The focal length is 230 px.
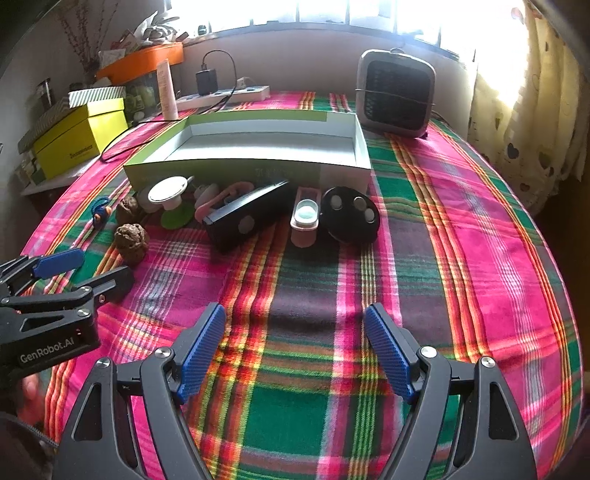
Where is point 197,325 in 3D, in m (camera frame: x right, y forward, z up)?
(-0.042, 0.089, -0.034)

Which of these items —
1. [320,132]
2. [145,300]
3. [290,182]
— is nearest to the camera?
[145,300]

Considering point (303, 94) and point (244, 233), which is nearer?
point (244, 233)

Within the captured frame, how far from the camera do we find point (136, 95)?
1.391ft

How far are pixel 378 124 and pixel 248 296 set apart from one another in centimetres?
30.7

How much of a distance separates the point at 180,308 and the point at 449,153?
40.0 cm

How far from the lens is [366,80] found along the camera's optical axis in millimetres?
246

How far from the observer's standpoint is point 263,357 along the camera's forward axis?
105mm

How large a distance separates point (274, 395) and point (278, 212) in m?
0.12

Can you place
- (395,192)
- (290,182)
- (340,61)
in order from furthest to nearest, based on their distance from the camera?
(340,61) > (395,192) > (290,182)

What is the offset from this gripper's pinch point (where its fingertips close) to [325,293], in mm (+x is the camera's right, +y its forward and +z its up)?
(17, 1, 10)

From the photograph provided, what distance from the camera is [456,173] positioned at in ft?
0.76

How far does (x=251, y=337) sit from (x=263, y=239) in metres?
0.07

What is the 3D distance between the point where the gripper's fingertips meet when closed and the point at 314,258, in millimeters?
36

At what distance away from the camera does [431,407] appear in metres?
0.04

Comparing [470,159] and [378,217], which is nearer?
[378,217]

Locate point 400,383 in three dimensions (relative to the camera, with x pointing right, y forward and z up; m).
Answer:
(0.039, 0.064, -0.049)

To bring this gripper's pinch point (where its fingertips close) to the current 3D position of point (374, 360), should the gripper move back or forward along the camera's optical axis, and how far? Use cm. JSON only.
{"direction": "back", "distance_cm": 2.6}

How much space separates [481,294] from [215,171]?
0.758ft

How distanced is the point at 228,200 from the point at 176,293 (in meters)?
0.08

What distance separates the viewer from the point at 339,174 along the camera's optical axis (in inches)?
6.27

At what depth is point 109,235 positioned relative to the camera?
16.5 centimetres

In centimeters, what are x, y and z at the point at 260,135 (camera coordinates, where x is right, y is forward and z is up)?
(-4.3, 27.1, 14.7)

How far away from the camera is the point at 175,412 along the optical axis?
0.145ft

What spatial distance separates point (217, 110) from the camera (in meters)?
0.39

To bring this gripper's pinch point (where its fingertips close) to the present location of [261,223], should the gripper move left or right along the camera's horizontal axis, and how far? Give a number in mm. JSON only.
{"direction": "left", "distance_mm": 23}

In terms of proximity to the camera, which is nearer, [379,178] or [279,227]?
[279,227]
